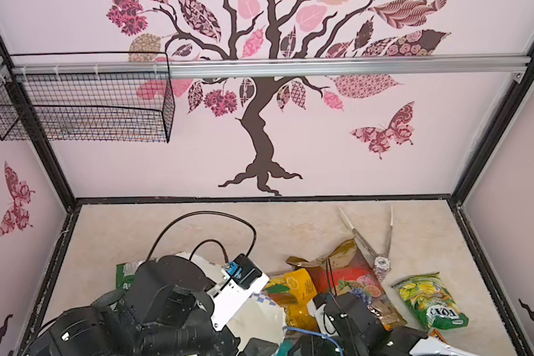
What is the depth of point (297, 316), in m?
0.93
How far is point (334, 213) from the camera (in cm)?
120.0
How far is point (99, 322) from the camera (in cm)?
41.5
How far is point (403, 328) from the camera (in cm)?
64.9
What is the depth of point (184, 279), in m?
0.42
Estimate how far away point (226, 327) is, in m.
0.51
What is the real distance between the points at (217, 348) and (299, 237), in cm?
68.0
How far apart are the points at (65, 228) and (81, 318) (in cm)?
92.9
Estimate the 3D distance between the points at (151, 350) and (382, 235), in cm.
86.4
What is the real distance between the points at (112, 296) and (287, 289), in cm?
57.5
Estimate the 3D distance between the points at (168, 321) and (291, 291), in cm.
56.5
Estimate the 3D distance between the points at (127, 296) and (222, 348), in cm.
14.2
